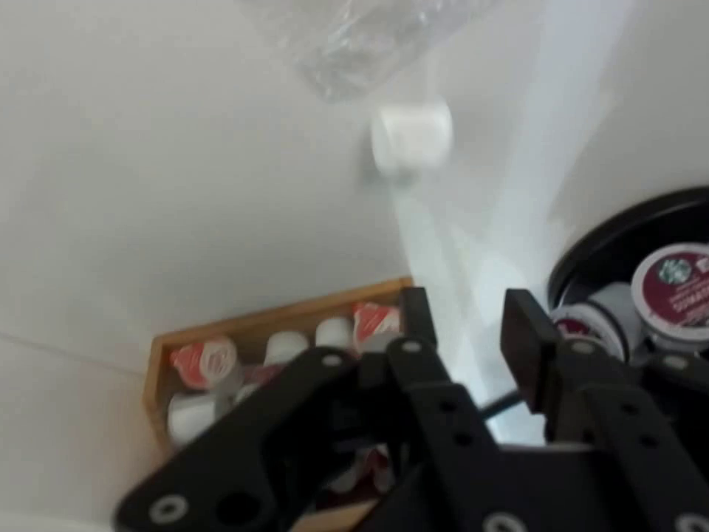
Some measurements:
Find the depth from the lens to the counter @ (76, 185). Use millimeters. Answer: Roughly 255 millimeters.
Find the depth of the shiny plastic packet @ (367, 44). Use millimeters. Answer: Roughly 223 millimeters.
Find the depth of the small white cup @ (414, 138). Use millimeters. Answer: Roughly 260 millimeters.
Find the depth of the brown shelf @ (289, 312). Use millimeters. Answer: Roughly 334 millimeters.
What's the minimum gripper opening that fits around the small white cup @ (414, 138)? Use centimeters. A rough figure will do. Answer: 4 centimeters or so.
